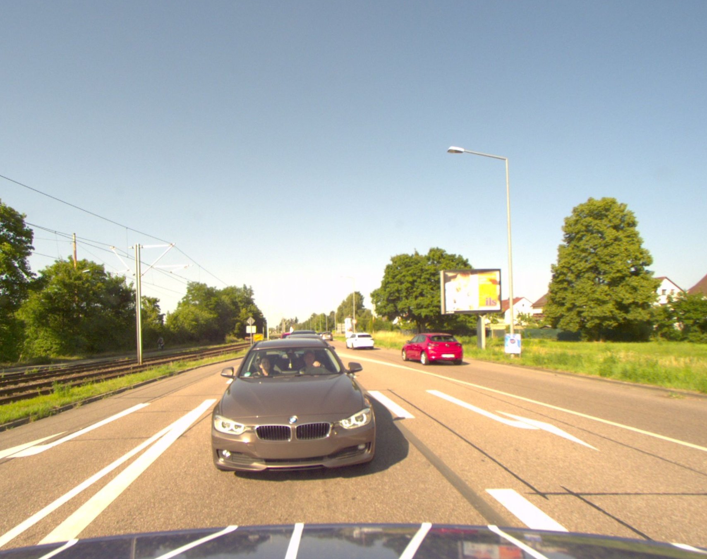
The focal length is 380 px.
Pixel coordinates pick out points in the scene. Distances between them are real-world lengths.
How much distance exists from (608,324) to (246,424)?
44.6 m

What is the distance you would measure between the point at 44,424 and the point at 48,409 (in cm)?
110

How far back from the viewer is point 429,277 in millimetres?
65149

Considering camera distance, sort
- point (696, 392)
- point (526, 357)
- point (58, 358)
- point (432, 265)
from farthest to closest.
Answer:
point (432, 265) > point (58, 358) > point (526, 357) > point (696, 392)

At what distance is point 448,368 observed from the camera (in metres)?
16.5

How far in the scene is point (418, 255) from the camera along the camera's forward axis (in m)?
70.9

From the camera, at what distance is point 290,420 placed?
3.57m

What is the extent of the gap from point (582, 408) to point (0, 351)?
3118 cm

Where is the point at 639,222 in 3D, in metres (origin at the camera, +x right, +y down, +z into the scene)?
(27.87, -5.10, 43.61)

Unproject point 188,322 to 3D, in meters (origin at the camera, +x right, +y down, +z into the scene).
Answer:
(-26.54, 6.83, 56.42)

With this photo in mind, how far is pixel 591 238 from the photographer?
42514 mm

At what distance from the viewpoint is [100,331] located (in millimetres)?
31821

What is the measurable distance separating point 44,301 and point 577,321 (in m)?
50.5

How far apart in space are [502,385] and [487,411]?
4.22 m

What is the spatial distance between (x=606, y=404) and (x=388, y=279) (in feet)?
173

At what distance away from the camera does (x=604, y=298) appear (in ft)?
133

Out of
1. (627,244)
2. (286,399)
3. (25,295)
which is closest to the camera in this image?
(286,399)

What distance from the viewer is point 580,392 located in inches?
422

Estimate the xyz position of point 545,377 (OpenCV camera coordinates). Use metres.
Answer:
(6.56, 3.54, 13.96)

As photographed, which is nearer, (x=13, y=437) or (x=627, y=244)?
(x=13, y=437)

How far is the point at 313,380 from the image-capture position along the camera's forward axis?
4.95m

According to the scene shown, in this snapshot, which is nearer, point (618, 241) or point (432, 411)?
point (432, 411)

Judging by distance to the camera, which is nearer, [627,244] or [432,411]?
[432,411]
